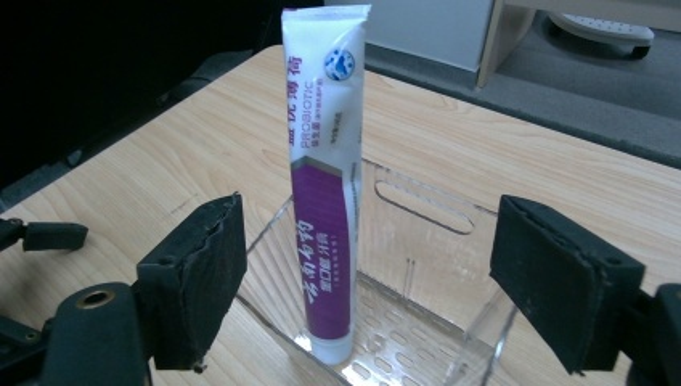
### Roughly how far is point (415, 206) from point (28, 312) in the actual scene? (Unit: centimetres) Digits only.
30.9

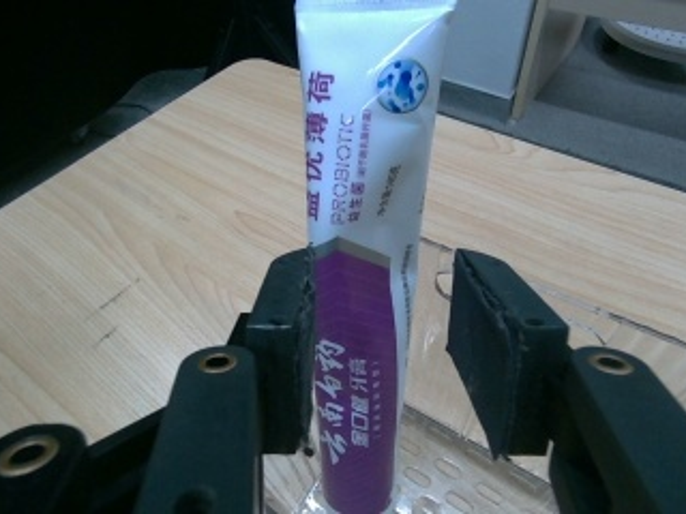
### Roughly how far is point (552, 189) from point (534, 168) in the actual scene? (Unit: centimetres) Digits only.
2.5

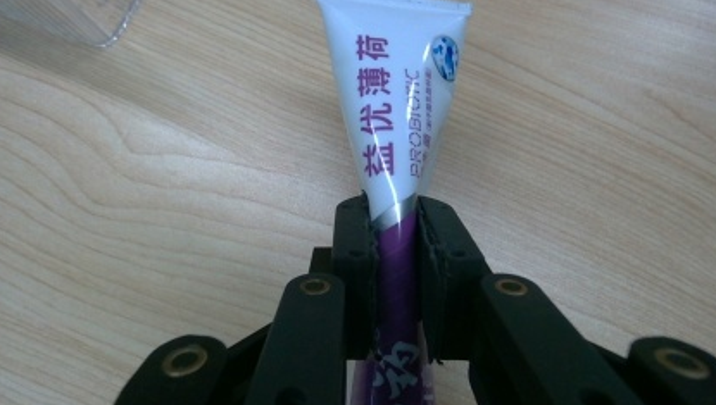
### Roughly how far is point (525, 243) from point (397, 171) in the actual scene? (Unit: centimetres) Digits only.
8.6

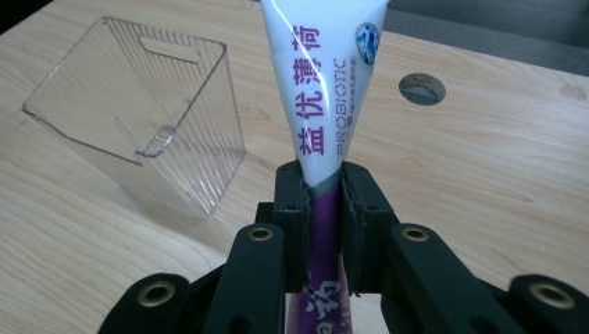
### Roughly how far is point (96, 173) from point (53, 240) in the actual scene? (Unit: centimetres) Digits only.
6.9

